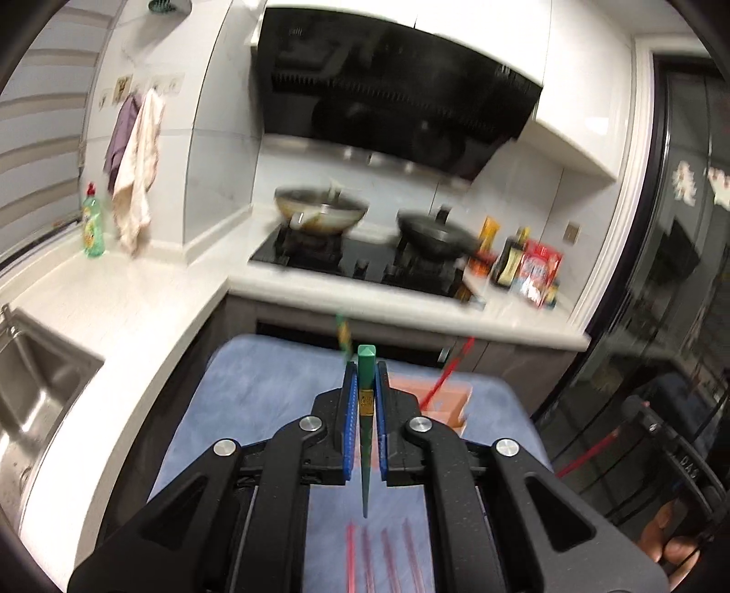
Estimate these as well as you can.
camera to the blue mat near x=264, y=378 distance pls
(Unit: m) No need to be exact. 0.49 metres.
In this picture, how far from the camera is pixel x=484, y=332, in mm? 792 millimetres.
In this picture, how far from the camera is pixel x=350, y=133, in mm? 931 millimetres.
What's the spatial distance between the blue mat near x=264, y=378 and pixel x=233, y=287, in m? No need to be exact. 0.30 metres.
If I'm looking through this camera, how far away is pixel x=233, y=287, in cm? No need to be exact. 67 centimetres.
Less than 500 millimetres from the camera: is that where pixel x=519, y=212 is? Nope.
